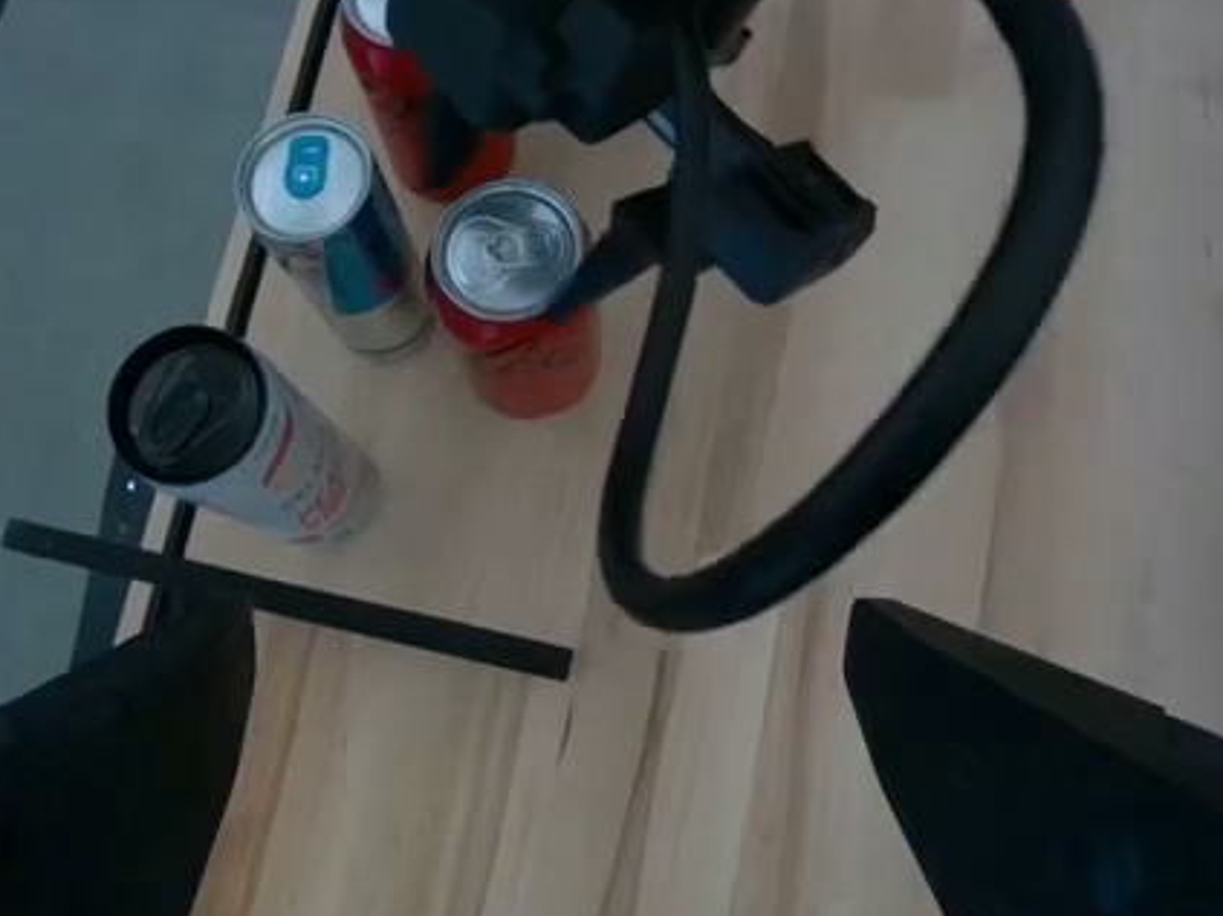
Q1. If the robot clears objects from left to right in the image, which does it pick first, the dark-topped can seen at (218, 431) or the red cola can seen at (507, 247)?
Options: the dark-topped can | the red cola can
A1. the dark-topped can

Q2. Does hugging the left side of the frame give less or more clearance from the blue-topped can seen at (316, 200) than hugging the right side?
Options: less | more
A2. less

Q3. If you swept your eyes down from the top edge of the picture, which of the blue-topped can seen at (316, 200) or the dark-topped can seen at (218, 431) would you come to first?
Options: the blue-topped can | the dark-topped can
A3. the blue-topped can

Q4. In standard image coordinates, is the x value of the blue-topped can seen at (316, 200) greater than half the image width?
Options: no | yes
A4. no

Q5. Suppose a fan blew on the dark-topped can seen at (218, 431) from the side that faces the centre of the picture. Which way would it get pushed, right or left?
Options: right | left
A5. left

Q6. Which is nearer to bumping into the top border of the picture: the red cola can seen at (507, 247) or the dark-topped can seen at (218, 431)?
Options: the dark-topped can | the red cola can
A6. the red cola can

